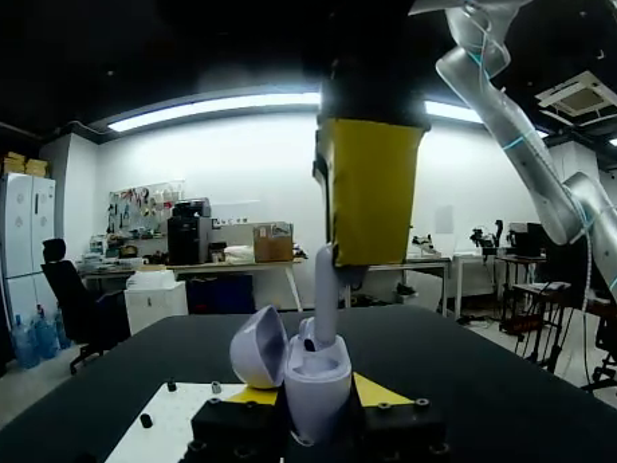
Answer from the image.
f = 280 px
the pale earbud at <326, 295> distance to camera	8cm
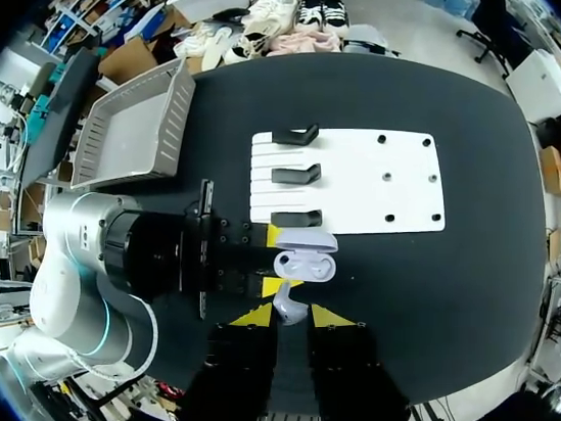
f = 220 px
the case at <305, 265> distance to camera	17cm
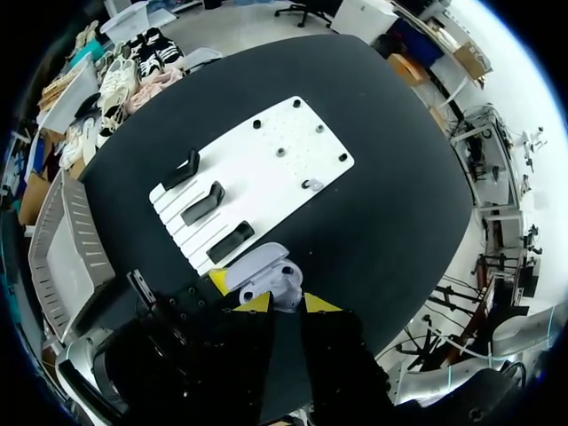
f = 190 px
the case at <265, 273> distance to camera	12cm
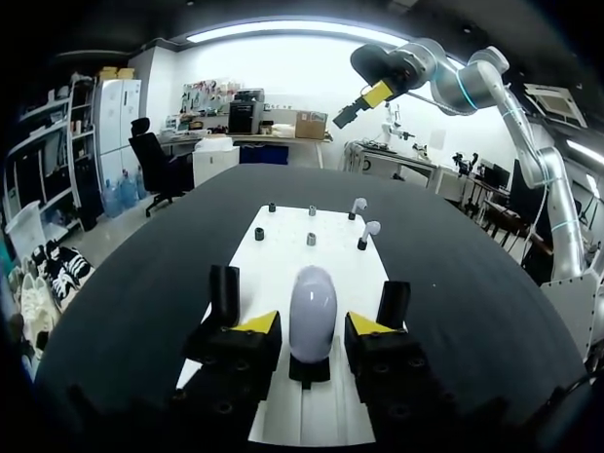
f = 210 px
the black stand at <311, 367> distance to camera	9cm
